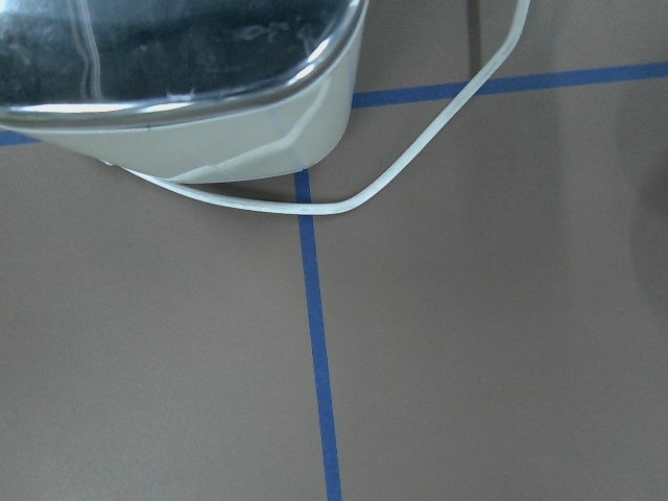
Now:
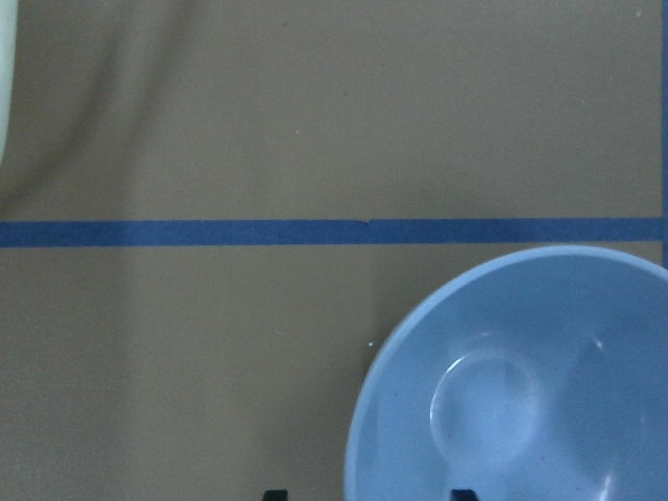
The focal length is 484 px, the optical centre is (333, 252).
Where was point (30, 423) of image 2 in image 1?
[512, 192]
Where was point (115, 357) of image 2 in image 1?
[556, 151]
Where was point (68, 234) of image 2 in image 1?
[525, 84]
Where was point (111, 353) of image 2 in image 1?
[553, 149]
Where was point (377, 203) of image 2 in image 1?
out of view
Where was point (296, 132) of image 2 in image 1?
[646, 13]
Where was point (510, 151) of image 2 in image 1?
out of view
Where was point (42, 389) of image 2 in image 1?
[517, 172]
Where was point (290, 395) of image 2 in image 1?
[655, 166]
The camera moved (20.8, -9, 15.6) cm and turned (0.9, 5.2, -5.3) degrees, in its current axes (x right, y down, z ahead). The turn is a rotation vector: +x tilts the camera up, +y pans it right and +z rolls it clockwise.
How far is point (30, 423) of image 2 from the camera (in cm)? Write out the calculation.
In image 1: (512, 192)
Lens distortion: small
Corrected for the turn = (512, 192) rotated by (-0.9, -5.2, 5.3) degrees = (468, 216)
Disparity in x = 468 - 30 = 438 px
Pixels from centre = 468 - 333 = 135 px
Depth = (focal length * move right - pixels from centre * move ahead) / disparity = (484 * 20.8 - 135 * 15.6) / 438 = (10067.2 - 2106) / 438 = 7961.2 / 438 = 18.2 cm
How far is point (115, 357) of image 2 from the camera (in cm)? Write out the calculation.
In image 1: (556, 151)
Lens distortion: small
Corrected for the turn = (556, 151) rotated by (-0.9, -5.2, 5.3) degrees = (512, 181)
Disparity in x = 512 - 115 = 397 px
Pixels from centre = 512 - 333 = 179 px
Depth = (focal length * move right - pixels from centre * move ahead) / disparity = (484 * 20.8 - 179 * 15.6) / 397 = (10067.2 - 2792.4) / 397 = 7274.8 / 397 = 18.3 cm
